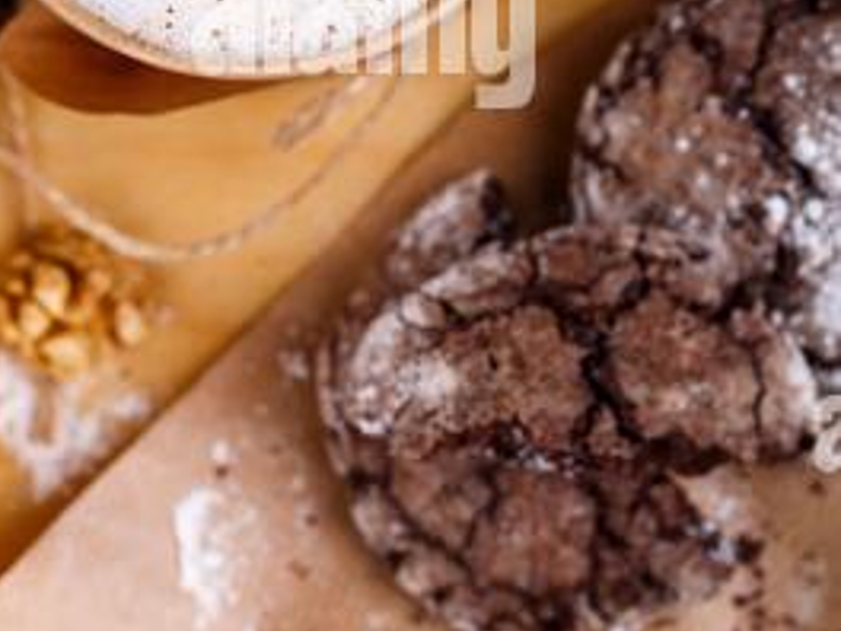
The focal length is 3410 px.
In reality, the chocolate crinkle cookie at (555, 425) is 7.3 centimeters wide.
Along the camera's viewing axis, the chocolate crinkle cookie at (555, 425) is 53.2 centimeters out.
